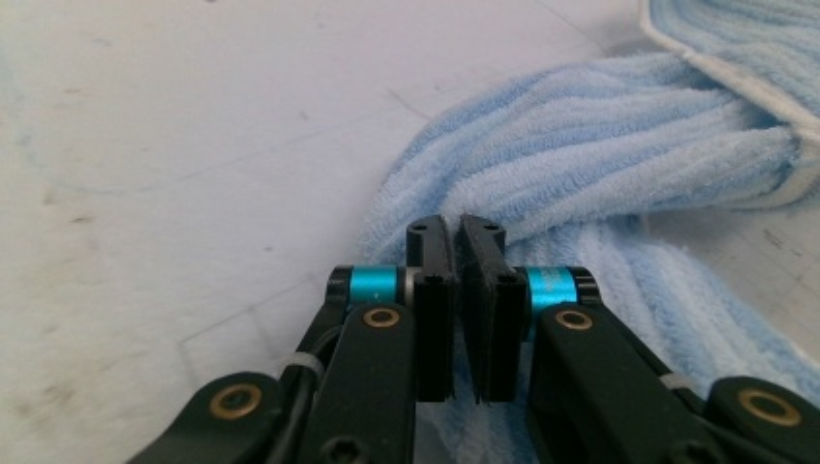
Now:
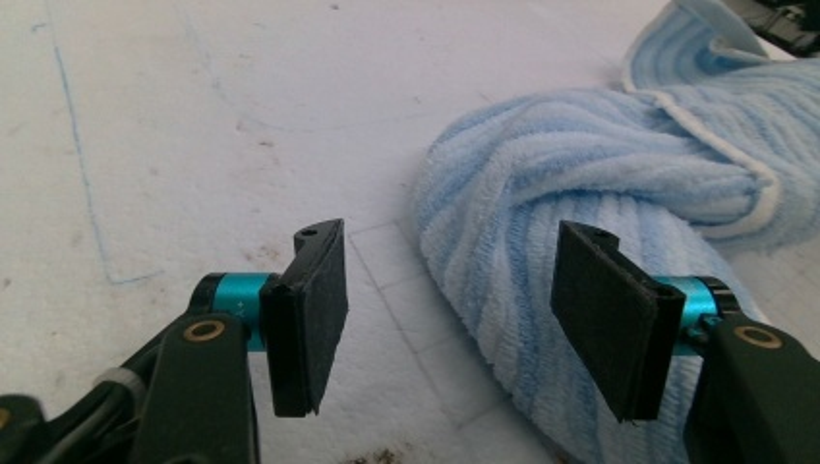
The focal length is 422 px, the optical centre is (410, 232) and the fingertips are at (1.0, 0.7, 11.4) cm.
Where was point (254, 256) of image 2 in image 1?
[34, 405]
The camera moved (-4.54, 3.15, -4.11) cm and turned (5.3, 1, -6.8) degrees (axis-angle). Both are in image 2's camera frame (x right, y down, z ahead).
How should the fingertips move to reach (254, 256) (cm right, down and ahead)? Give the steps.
In image 1: (34, 405)
Lens distortion: small
With the camera's turn undone = (34, 405) rotated by (-5.3, -1, 6.8) degrees = (-16, 406)
Disparity in x = -16 - 254 = -270 px
Pixels from centre = -16 - 410 = -426 px
Depth = (focal length * move right - pixels from centre * move ahead) / disparity = (422 * (-4.54) - (-426) * (-4.11)) / (-270) = (-1915.88 - 1750.86) / (-270) = -3666.74 / (-270) = 13.6 cm
Right of the camera = (x - centre x) * depth / focal length = (254 - 410) * 13.6 / 422 = -5.0 cm
Down from the camera = (y - centre y) * depth / focal length = (256 - 232) * 13.6 / 422 = 0.8 cm
From the fingertips = (right, down, depth) - fingertips = (-5.0, 0.8, 13.6) - (1.0, 0.7, 11.4) = (-6.0, 0.1, 2.2) cm
Between the fingers? no
